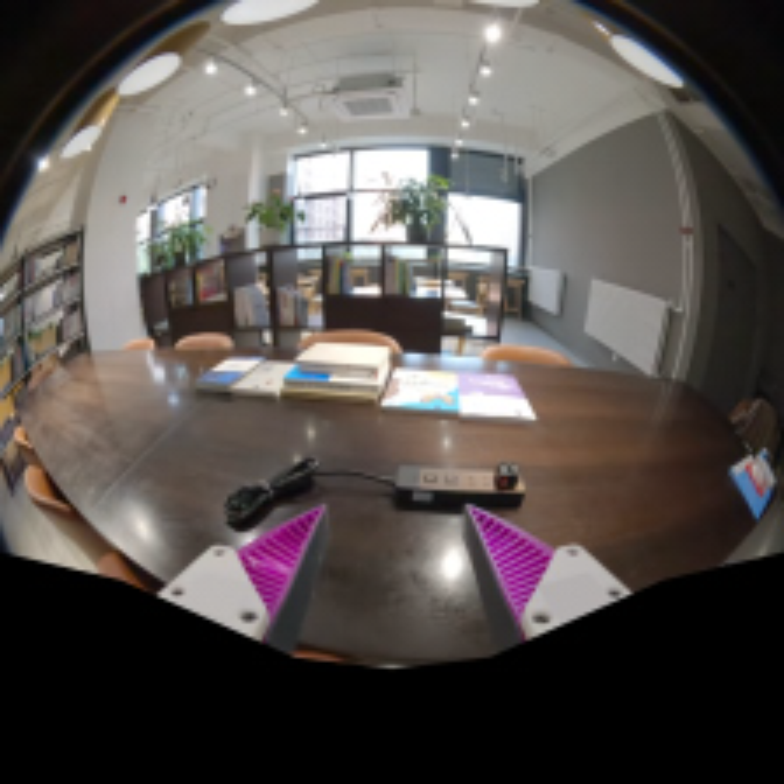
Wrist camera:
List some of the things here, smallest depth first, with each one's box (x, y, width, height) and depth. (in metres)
black power strip: [396, 466, 129, 42], 0.465 m
purple and white book: [458, 371, 78, 53], 0.784 m
blue and white book: [284, 364, 104, 32], 0.788 m
stacked thick book: [284, 343, 108, 59], 0.797 m
blue and white book: [196, 357, 66, 35], 0.858 m
wooden chair: [483, 346, 91, 22], 1.136 m
wooden chair: [175, 332, 59, 18], 1.289 m
green potted plant: [371, 175, 101, 70], 1.681 m
green potted plant: [164, 224, 46, 42], 1.836 m
green potted plant: [245, 189, 59, 56], 1.914 m
white radiator: [584, 280, 88, 94], 2.313 m
white radiator: [528, 266, 36, 49], 4.631 m
wooden chair: [504, 276, 21, 42], 5.520 m

